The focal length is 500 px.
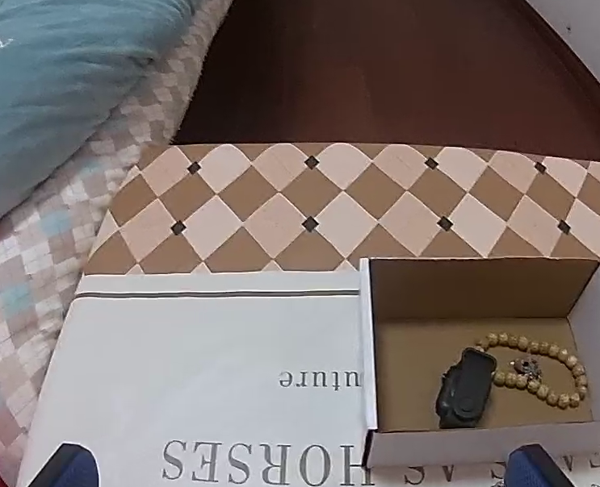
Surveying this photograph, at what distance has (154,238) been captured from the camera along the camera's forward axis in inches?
17.40

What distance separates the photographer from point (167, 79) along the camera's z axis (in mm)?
659

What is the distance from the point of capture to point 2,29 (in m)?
0.430

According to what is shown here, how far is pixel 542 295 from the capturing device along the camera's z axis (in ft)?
1.111

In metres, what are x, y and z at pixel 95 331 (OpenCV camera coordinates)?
(-0.168, 0.069, 0.378)

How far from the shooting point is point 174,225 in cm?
45.2

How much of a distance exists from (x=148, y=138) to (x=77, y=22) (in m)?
0.173

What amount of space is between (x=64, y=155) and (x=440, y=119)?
1.081 metres

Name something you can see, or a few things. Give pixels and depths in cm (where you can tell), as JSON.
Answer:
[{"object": "wooden bead bracelet", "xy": [545, 370]}, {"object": "checkered table", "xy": [294, 208], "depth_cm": 45.5}, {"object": "black smart band", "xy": [463, 389]}]

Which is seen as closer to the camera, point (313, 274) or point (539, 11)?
point (313, 274)

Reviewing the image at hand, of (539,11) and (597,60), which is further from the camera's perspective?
(539,11)

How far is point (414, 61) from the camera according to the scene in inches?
60.44

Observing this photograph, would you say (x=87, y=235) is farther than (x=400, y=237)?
Yes

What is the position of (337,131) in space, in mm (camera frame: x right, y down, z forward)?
(98, -300, 1291)

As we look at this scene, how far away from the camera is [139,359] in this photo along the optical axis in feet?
1.179

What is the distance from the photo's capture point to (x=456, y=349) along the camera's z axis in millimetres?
347

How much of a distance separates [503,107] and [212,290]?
1.250 meters

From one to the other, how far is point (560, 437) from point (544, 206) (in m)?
0.258
